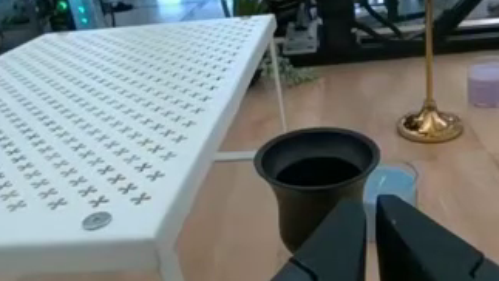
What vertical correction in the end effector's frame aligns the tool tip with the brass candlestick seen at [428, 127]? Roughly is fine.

The gripper should go 12 cm down.

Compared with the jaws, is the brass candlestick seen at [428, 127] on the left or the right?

Right, that's it.

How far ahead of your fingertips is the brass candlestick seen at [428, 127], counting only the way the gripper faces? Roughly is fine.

The brass candlestick seen at [428, 127]: 37 cm.

